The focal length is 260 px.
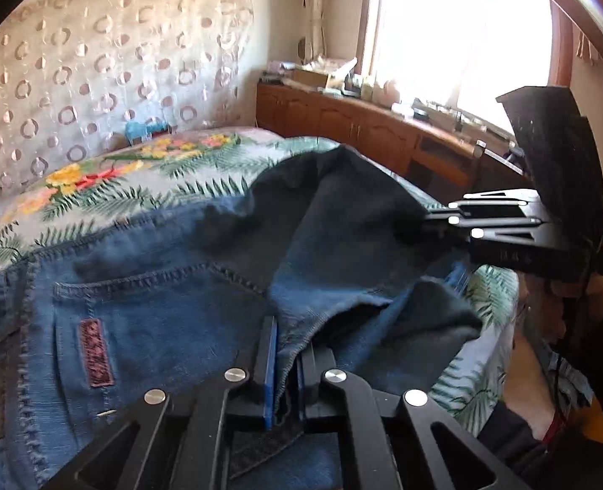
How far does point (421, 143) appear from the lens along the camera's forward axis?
1155 mm

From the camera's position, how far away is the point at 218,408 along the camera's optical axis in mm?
57

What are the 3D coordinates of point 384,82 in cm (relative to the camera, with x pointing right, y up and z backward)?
(53.6, 103.0, -136.0)

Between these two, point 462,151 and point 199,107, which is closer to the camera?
point 462,151

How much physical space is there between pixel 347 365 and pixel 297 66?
2021 mm

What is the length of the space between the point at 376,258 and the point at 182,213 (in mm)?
152

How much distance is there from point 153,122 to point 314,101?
114.8 centimetres

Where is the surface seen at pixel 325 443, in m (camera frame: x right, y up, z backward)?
(0.013, -0.096, -0.100)

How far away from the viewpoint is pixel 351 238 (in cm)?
17.3

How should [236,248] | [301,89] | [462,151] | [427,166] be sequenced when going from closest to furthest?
[236,248]
[462,151]
[427,166]
[301,89]

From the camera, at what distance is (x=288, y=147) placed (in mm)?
437

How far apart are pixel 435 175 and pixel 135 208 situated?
4.451ft

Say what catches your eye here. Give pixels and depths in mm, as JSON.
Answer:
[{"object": "small red label", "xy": [96, 353], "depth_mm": 105}, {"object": "bed", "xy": [132, 189], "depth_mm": 283}, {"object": "blue denim pants", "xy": [157, 316], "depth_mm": 140}]

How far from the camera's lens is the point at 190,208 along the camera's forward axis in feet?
0.657

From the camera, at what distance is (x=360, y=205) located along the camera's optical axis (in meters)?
0.178

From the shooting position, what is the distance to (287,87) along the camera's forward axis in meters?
1.679

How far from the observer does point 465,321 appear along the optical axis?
14.7 centimetres

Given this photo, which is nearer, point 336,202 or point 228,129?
point 336,202
